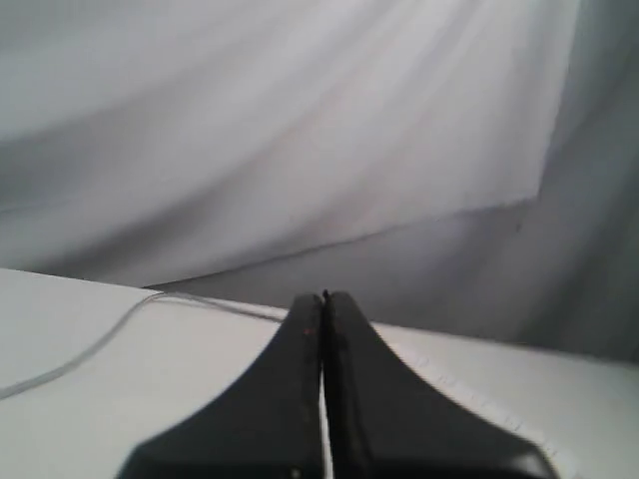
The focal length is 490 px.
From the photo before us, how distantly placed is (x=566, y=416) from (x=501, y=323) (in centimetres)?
51.9

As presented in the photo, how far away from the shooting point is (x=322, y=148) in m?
0.955

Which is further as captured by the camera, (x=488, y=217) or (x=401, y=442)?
(x=488, y=217)

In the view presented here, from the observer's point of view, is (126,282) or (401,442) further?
(126,282)

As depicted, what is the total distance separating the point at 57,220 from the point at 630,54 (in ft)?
3.795

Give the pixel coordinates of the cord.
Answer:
(100,345)

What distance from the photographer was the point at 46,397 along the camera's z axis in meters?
0.451

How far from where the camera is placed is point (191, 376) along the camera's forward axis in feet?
1.750

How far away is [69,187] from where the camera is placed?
2.825 feet

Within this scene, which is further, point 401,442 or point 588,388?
point 588,388

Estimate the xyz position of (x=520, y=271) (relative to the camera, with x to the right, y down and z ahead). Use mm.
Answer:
(460, 123, 1120)

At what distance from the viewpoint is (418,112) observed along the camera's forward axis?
0.982 meters

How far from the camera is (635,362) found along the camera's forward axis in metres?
1.255

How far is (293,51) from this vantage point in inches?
35.67

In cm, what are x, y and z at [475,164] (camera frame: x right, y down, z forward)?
(33.0, -11.2, 103.0)

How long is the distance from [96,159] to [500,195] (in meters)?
0.804

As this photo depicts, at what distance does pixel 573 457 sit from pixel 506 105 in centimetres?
67.8

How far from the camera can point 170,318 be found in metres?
0.640
